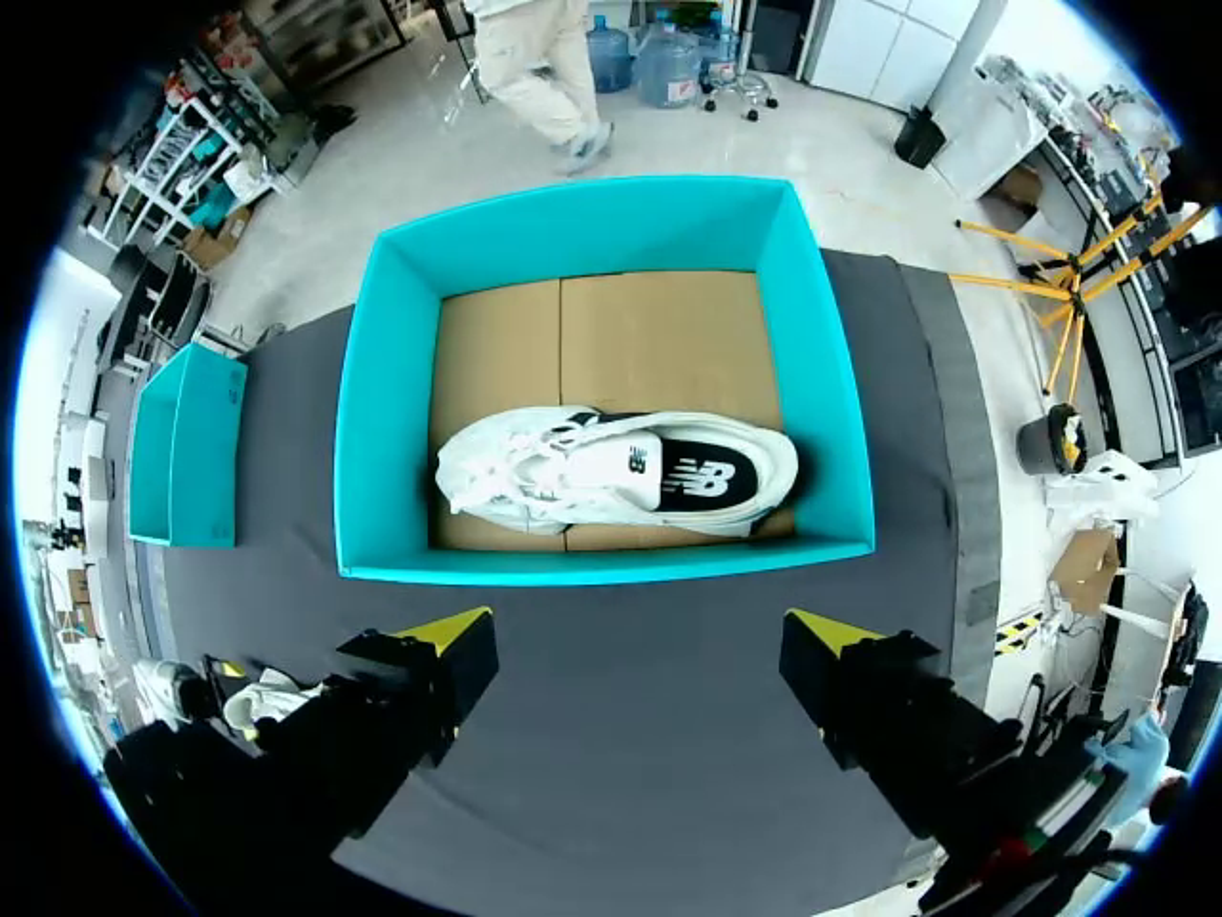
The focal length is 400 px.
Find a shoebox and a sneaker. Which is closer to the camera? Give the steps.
Shoebox: at (613, 295), depth ≈ 38.5 cm
Sneaker: at (527, 469), depth ≈ 28.2 cm
Comparison: 28.2 < 38.5
Closer to the camera: sneaker
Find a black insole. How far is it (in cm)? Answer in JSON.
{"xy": [707, 476], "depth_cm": 31.3}
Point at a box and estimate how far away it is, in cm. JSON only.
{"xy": [684, 224], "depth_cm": 31.2}
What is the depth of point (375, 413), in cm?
28.0
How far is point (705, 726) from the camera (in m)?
0.336
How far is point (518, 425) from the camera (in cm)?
31.6
